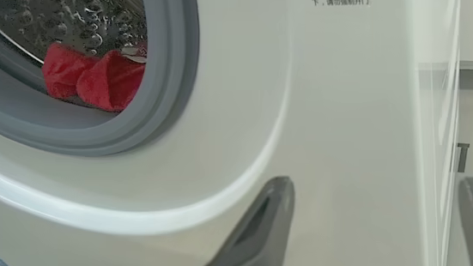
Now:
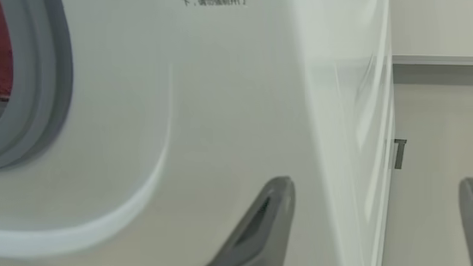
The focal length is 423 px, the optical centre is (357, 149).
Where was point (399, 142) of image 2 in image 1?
[462, 146]
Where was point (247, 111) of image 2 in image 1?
[356, 103]
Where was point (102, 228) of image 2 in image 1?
[204, 210]
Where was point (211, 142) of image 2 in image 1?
[318, 131]
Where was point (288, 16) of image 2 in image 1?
[405, 15]
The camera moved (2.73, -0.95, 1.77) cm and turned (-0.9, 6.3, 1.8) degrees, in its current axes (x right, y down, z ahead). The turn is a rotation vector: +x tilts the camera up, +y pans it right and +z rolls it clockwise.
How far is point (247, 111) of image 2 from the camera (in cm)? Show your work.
Same point in image 1: (356, 103)
Lens distortion: small
Corrected for the turn = (356, 103) rotated by (0.9, -6.3, -1.8) degrees = (308, 97)
Disparity in x = 308 - 247 = 61 px
Pixels from centre = 308 - 357 = -49 px
Depth = (focal length * move right - pixels from centre * move ahead) / disparity = (423 * 2.73 - (-49) * 1.77) / 61 = (1154.79 - (-86.73)) / 61 = 1241.52 / 61 = 20.4 cm
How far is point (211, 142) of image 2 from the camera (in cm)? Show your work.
Same point in image 1: (318, 131)
Lens distortion: small
Corrected for the turn = (318, 131) rotated by (0.9, -6.3, -1.8) degrees = (270, 126)
Disparity in x = 270 - 211 = 59 px
Pixels from centre = 270 - 357 = -87 px
Depth = (focal length * move right - pixels from centre * move ahead) / disparity = (423 * 2.73 - (-87) * 1.77) / 59 = (1154.79 - (-153.99)) / 59 = 1308.78 / 59 = 22.2 cm
